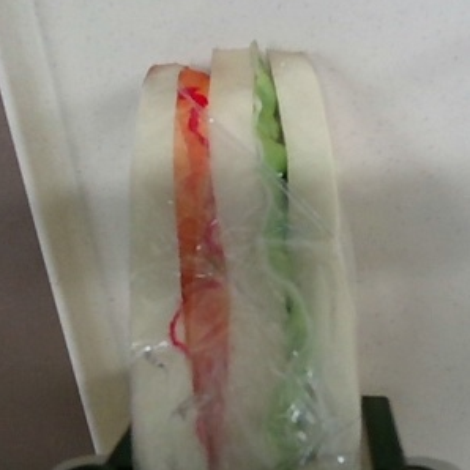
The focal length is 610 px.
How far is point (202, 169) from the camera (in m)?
0.139
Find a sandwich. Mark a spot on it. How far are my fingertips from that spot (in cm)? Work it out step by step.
Where the fingertips would meet: at (271, 423), depth: about 16.3 cm
Sandwich: at (240, 361), depth: about 12.2 cm
Forward = object depth - fingertip depth = 12.2 - 16.3 = -4.1 cm
Right of the fingertips: about -0.3 cm
Down from the fingertips: about -2.6 cm
Distance = sqrt(forward^2 + right^2 + down^2) = sqrt((-4.1)^2 + (-0.3)^2 + (-2.6)^2) = 4.9 cm
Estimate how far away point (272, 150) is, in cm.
14.5
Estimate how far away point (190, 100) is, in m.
0.148
